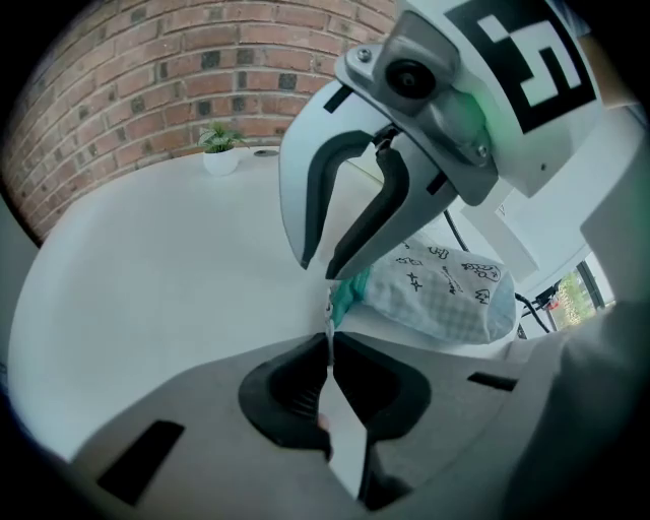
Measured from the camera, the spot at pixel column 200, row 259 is 0.12 meters away.
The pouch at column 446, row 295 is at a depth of 0.11 meters.
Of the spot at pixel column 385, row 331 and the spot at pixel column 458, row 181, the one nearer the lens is the spot at pixel column 458, row 181.
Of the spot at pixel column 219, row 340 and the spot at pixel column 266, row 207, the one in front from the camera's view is the spot at pixel column 219, row 340.
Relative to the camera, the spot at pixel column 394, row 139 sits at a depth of 0.07 meters.
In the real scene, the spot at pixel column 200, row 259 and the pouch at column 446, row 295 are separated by 0.22 meters, point to point.
